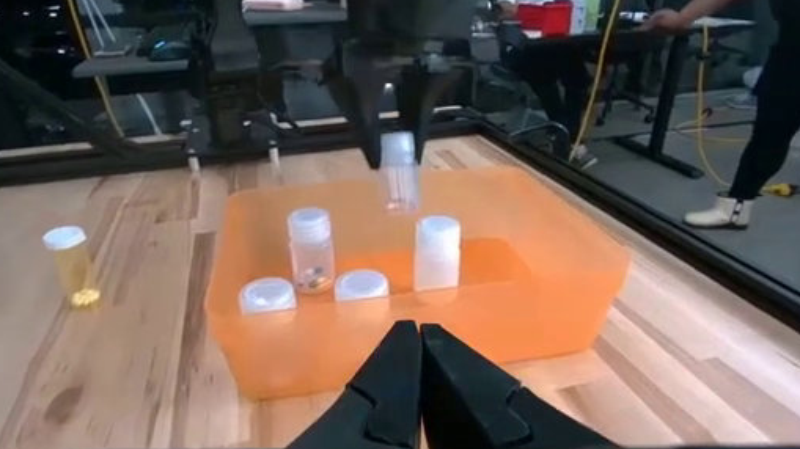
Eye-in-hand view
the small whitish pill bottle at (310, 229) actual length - 6.7 cm.
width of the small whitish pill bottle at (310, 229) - 3.0 cm.
